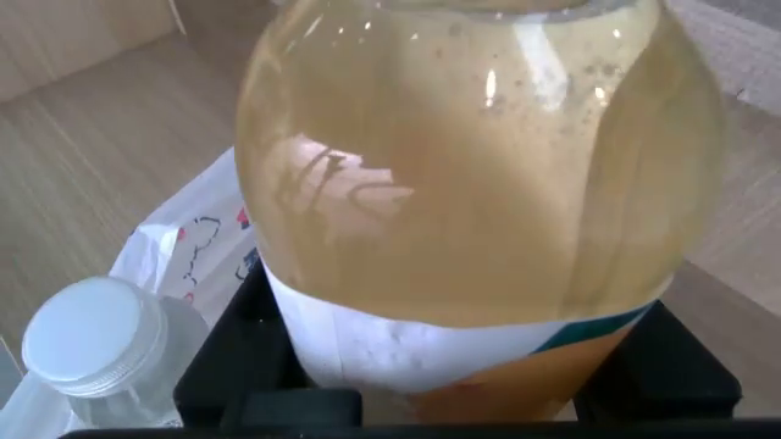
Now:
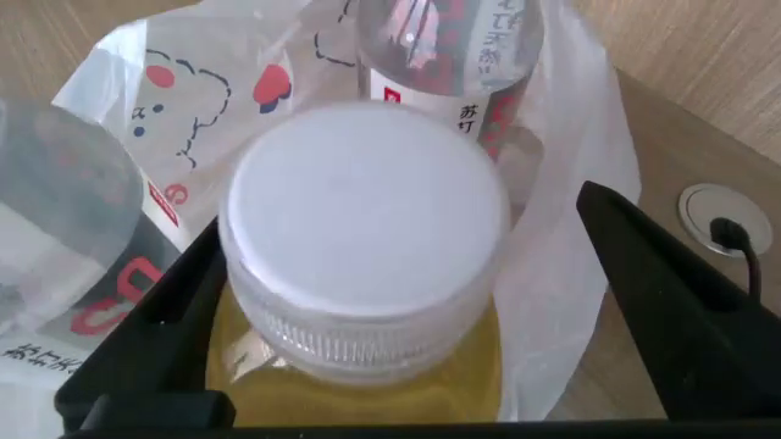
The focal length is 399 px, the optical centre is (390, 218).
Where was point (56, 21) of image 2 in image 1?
[53, 141]
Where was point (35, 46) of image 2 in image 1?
[40, 167]
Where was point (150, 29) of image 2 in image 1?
[173, 202]
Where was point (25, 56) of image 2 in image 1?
[33, 177]
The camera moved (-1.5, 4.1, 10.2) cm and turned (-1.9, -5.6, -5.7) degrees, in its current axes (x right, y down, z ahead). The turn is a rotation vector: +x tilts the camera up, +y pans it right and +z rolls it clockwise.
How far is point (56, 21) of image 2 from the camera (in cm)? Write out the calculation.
Match in image 1: (53, 141)
Lens distortion: small
With the camera's turn undone = (53, 141) rotated by (1.9, 5.6, 5.7) degrees = (122, 104)
Disparity in y = 104 - 21 = 83 px
Pixels from centre = 104 - 218 = -114 px
Depth = (focal length * move down - pixels from centre * move ahead) / disparity = (399 * 4.1 - (-114) * 10.2) / 83 = (1635.9 - (-1162.8)) / 83 = 2798.7 / 83 = 33.7 cm
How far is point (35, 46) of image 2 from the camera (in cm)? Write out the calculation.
Match in image 1: (40, 167)
Lens distortion: small
With the camera's turn undone = (40, 167) rotated by (1.9, 5.6, 5.7) degrees = (109, 127)
Disparity in y = 127 - 46 = 81 px
Pixels from centre = 127 - 218 = -91 px
Depth = (focal length * move down - pixels from centre * move ahead) / disparity = (399 * 4.1 - (-91) * 10.2) / 81 = (1635.9 - (-928.2)) / 81 = 2564.1 / 81 = 31.7 cm
